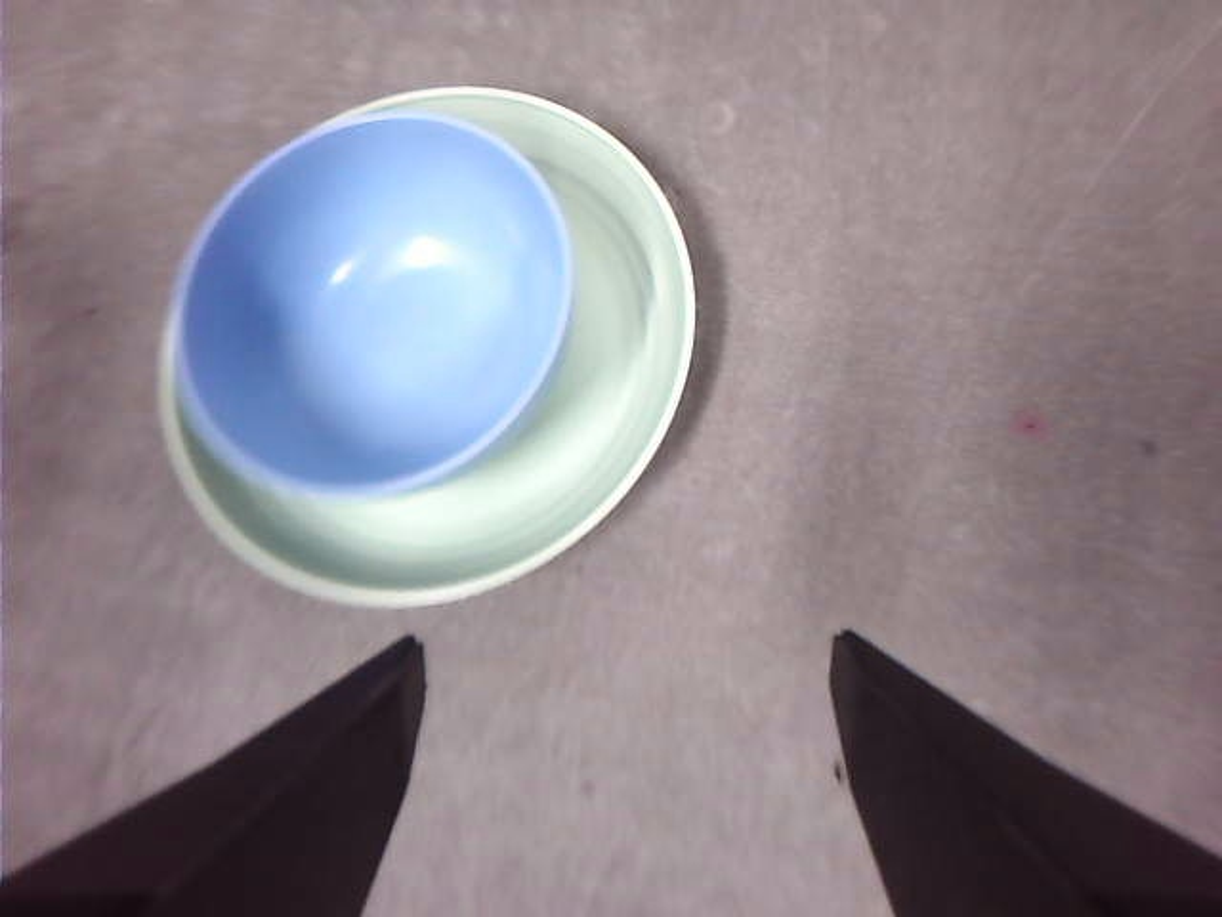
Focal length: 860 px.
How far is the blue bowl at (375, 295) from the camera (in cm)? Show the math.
Real size ≈ 13.7 cm
Opposite edges: (373, 117), (373, 491)
Size in pixels = 491 - 117 = 374 px
Depth = focal length · real size / size in pixels = 860 · 13.7 / 374 = 31.5 cm
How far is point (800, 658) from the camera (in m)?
0.288
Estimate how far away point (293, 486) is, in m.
0.280
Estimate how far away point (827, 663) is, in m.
0.286
